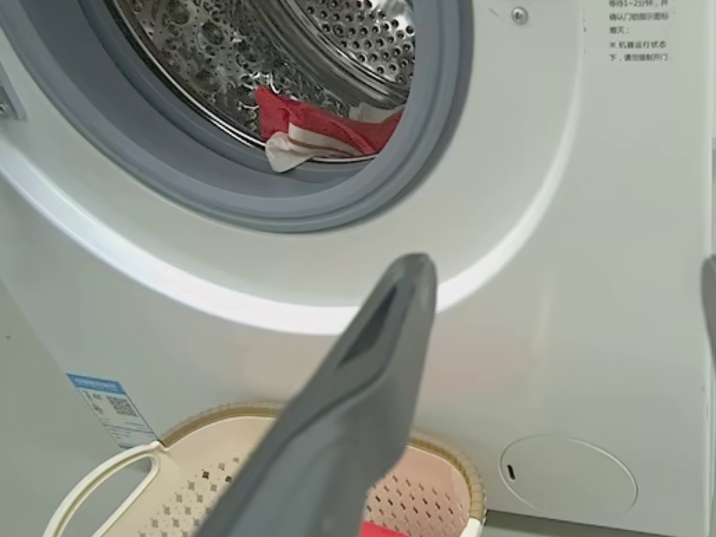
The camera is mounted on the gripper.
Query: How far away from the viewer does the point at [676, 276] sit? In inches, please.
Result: about 14.2 in
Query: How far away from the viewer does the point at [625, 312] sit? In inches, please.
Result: about 15.4 in
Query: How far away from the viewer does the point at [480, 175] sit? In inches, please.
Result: about 15.8 in
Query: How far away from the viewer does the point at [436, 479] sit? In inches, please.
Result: about 20.2 in
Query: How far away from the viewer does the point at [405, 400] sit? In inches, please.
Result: about 3.7 in
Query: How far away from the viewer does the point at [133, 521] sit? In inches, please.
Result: about 22.4 in
